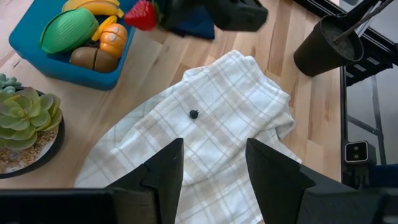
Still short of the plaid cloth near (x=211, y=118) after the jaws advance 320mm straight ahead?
no
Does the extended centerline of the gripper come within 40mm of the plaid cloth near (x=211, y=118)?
no
